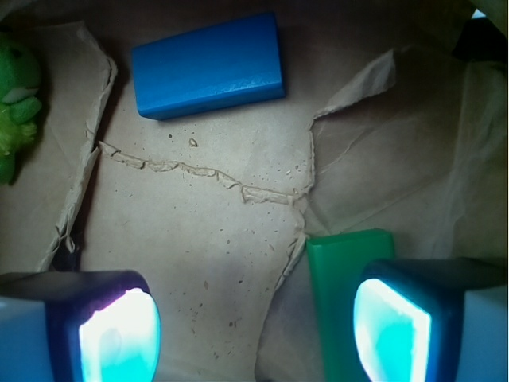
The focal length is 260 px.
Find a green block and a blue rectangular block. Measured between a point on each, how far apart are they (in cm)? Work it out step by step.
Green block: at (338, 258), depth ≈ 9.2 cm
Blue rectangular block: at (223, 65), depth ≈ 10.1 cm
Difference in the image plane ≈ 8.3 cm
Depth difference = 10.1 − 9.2 = 0.9 cm
Total distance = √(difference in the image plane² + depth difference²) = √(8.3² + 0.9²) = 8.3 cm
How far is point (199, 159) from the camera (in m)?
0.121
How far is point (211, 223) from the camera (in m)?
0.121
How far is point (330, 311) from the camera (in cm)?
9.2
